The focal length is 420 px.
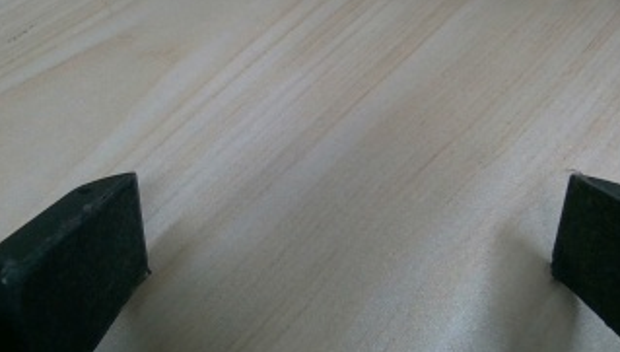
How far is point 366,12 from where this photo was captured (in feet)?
0.430

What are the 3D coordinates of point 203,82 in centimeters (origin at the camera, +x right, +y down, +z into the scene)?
(-3.1, -2.7, 12.0)

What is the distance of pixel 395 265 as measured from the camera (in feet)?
0.324

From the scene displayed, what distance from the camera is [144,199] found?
105 millimetres

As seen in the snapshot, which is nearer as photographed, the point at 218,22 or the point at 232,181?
the point at 232,181

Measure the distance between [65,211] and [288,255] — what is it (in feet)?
0.159

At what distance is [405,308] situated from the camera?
9.5cm

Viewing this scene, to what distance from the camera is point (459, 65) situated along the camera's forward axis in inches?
4.84

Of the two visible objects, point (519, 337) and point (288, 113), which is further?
point (288, 113)

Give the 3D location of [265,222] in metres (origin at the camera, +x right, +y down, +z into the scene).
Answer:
(-0.011, 0.011, 0.103)

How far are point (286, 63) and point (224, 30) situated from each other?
0.076ft

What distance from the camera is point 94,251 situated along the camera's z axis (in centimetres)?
6.9

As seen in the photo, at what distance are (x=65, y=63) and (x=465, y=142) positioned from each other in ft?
0.383

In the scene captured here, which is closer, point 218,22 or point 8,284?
point 8,284

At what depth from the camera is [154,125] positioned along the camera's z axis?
11.4 centimetres

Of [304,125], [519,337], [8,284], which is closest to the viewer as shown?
[8,284]

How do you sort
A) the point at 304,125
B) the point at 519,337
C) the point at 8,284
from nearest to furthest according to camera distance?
the point at 8,284 → the point at 519,337 → the point at 304,125

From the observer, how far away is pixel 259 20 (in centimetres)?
13.0

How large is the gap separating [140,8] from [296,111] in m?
0.063

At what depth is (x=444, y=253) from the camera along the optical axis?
3.94 inches

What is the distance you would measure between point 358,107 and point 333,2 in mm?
40

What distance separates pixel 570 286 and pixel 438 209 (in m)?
0.032

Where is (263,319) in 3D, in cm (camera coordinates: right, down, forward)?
(-1.0, 3.1, 9.4)
